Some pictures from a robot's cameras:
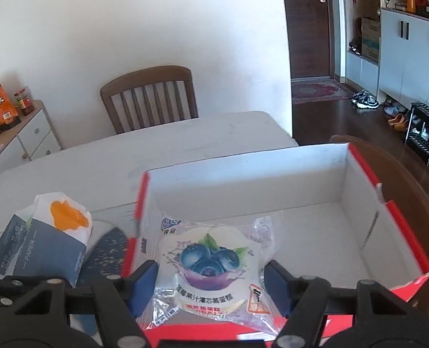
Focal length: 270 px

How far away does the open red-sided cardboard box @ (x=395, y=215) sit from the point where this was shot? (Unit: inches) Approximately 8.6 inches.
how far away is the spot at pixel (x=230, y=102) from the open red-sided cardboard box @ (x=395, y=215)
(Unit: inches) Approximately 45.2 inches.
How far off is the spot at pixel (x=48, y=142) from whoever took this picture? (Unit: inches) Approximately 46.4 inches.
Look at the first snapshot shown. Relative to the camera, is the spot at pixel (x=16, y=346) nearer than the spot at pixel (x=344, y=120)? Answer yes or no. Yes.
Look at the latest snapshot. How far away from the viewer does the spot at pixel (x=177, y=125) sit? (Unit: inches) Approximately 25.6 inches.
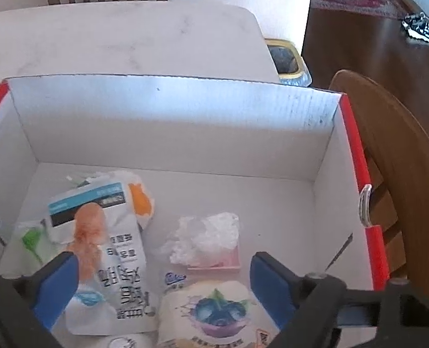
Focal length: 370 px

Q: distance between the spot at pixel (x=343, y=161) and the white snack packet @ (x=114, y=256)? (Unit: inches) Approximately 6.6 inches.
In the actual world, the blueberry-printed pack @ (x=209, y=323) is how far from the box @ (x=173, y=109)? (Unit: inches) Approximately 6.2 inches.
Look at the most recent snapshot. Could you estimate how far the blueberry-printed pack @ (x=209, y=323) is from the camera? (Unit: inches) Approximately 8.3 inches.
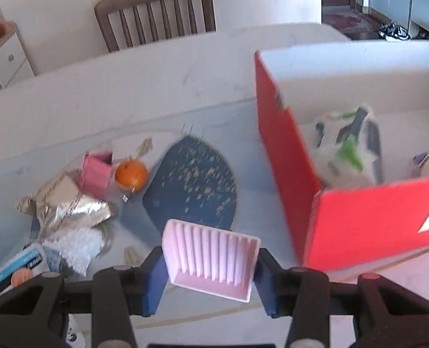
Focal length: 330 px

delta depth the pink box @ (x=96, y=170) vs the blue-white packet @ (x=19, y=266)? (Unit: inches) Approximately 2.5 inches.
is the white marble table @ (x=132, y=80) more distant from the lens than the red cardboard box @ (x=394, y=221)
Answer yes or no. Yes.
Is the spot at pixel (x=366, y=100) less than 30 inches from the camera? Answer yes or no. Yes.
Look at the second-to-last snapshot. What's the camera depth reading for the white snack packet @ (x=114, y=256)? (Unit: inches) Approximately 9.3 inches.
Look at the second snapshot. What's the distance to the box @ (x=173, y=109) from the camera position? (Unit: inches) Approximately 11.0 inches.
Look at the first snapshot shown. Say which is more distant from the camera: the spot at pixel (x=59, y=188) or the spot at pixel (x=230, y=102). The spot at pixel (x=230, y=102).
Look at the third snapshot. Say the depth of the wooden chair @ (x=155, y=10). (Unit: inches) Approximately 43.2 inches.
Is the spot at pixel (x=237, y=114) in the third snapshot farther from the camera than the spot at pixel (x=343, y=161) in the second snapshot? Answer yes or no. Yes.
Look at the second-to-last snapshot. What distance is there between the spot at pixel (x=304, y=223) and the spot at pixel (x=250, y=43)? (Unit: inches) Approximately 11.2 inches.
